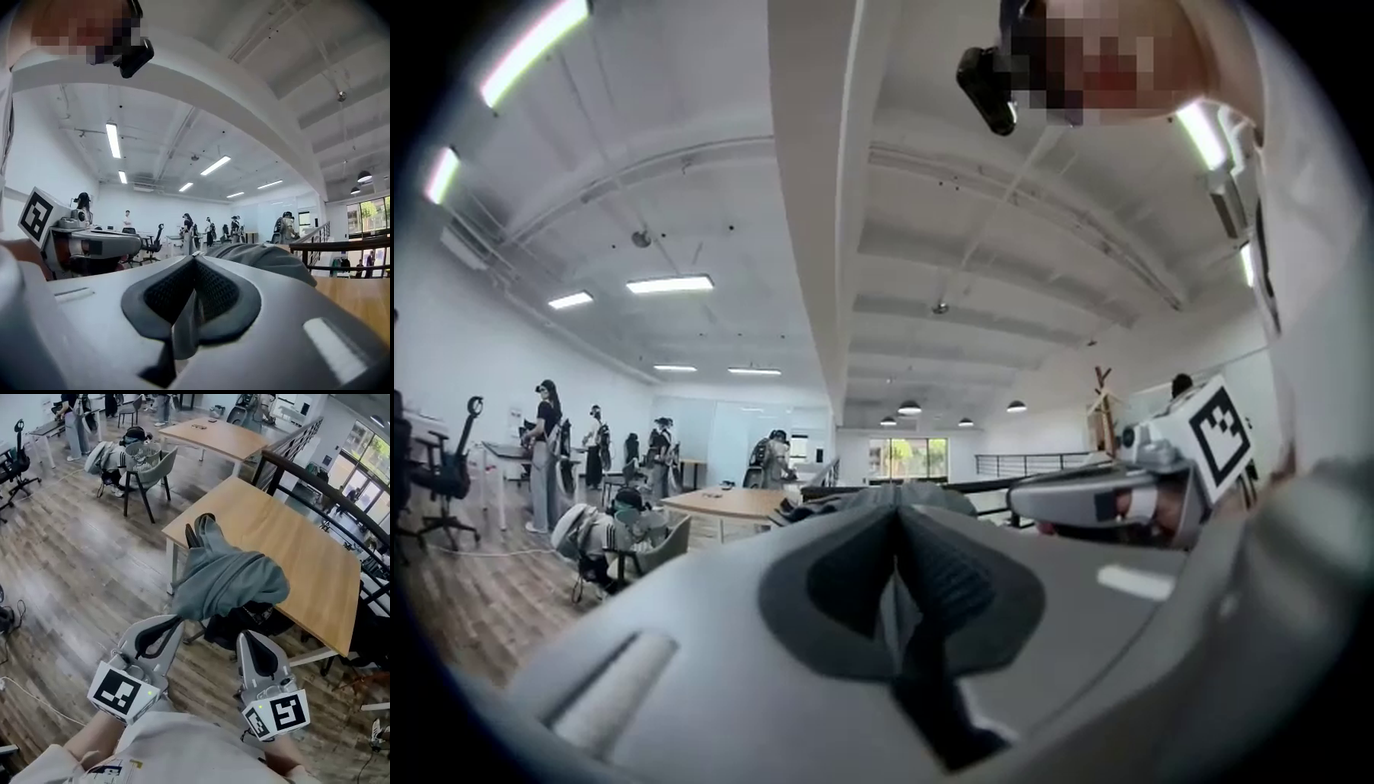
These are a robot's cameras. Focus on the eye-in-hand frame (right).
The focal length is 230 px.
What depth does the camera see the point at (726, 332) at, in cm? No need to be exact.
448 centimetres
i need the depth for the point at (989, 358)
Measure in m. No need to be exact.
5.50 metres
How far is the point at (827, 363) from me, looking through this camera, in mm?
2489 millimetres
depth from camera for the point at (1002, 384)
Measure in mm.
6279 millimetres
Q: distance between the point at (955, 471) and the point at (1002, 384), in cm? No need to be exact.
278 centimetres
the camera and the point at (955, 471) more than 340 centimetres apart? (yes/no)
Yes
